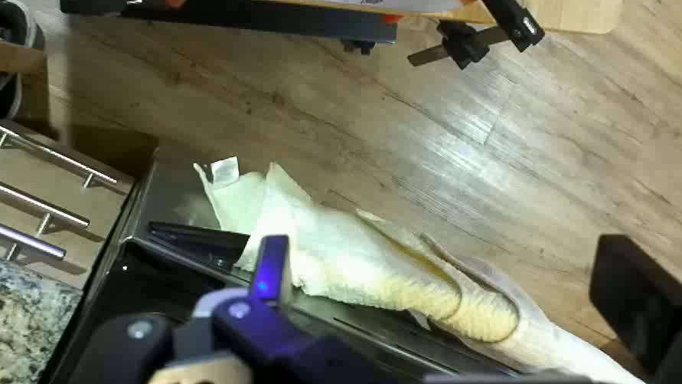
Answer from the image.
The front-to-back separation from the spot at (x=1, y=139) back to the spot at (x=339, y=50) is 0.6 metres.
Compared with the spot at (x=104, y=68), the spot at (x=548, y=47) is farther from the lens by 0.3 metres.
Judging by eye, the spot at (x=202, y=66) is 1.3 metres from the camera.
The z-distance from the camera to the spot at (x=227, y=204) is 0.6 metres.
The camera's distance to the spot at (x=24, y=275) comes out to 0.4 metres.
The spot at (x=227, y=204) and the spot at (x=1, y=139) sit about 0.4 metres from each other.
